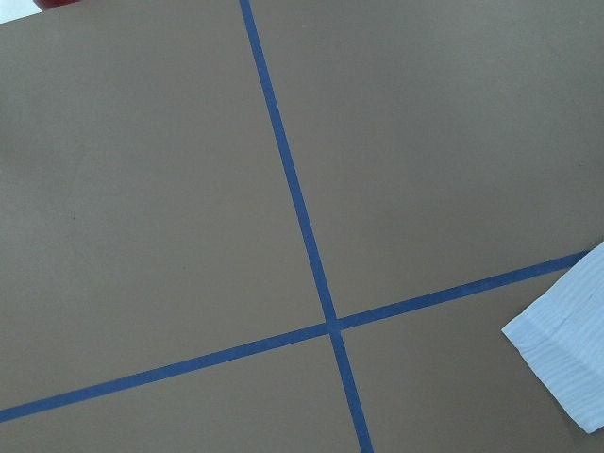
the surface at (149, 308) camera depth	39 cm
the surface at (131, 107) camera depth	44 cm
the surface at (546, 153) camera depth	41 cm
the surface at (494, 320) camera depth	38 cm
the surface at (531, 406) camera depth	36 cm
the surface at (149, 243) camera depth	41 cm
